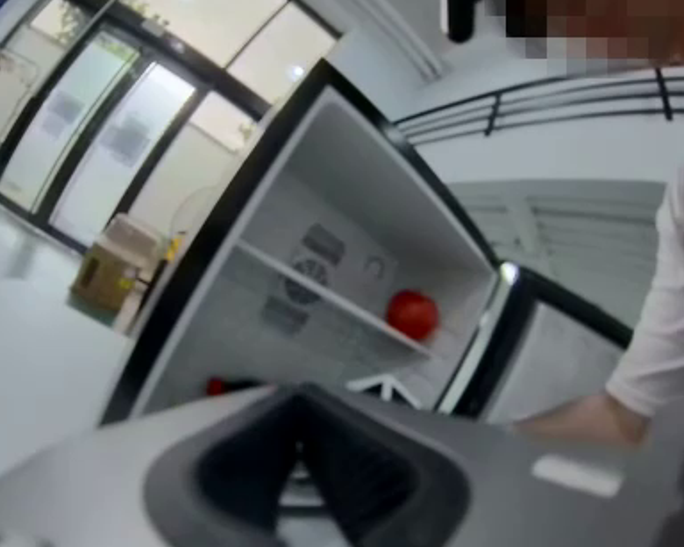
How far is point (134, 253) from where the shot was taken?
1908 millimetres

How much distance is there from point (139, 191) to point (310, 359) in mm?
3010

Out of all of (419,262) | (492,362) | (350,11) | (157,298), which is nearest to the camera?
(157,298)

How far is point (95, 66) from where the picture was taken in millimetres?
1646

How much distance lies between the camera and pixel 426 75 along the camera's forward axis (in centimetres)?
351.5

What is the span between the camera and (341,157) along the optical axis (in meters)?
0.303

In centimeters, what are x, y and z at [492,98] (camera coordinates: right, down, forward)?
(165.0, -177.6, 237.6)

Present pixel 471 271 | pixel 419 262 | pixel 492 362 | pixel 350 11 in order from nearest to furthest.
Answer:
pixel 492 362 → pixel 471 271 → pixel 419 262 → pixel 350 11

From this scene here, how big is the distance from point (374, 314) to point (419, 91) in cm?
437.8

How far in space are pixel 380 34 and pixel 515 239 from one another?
11.128 ft

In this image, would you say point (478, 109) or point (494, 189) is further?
point (478, 109)

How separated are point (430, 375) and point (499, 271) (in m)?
0.194

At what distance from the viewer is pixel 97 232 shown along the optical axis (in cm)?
215.0

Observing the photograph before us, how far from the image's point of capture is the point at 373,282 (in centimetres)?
54.7

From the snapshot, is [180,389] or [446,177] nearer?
[180,389]

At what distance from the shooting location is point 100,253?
63.71 inches

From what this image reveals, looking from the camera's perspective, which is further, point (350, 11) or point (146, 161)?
point (350, 11)

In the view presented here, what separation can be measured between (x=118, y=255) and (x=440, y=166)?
9.780 feet

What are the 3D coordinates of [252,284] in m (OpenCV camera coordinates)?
(-0.143, 0.019, 0.413)

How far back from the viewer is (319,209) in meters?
0.449

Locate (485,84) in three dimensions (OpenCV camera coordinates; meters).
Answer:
(1.726, -2.097, 2.546)

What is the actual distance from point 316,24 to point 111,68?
2831mm

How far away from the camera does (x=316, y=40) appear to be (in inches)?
118.12
